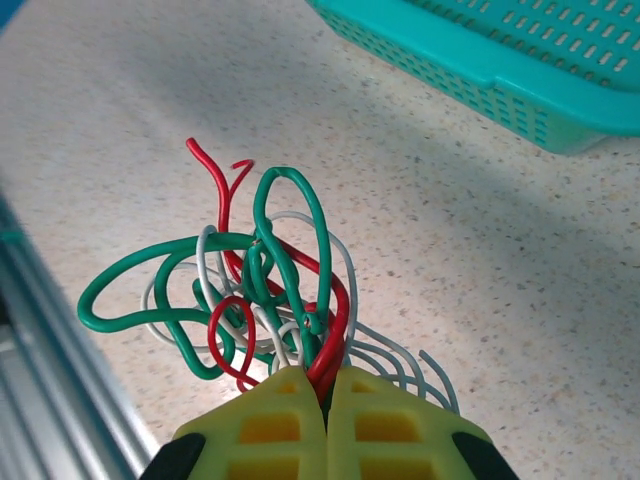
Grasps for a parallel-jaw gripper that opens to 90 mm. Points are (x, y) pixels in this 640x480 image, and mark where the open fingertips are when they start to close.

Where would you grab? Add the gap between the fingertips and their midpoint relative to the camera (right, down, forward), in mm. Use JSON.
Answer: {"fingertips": [[404, 391], [471, 350]], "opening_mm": 42, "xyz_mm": [63, 69, 210]}

